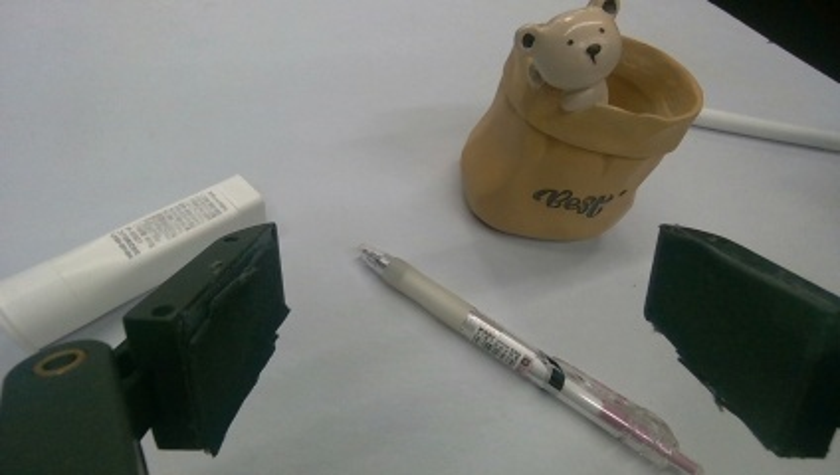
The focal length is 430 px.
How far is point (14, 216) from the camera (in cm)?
17.1
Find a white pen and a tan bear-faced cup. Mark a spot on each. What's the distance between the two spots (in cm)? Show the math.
White pen: at (625, 420), depth ≈ 15.4 cm
Tan bear-faced cup: at (597, 105), depth ≈ 15.2 cm
Gap in the image plane ≈ 11.4 cm
Depth gap = 15.4 − 15.2 = 0.2 cm
Distance = √(gap in the image plane² + depth gap²) = √(11.4² + 0.2²) = 11.4 cm
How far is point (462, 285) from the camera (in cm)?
18.8
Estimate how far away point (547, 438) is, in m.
0.15
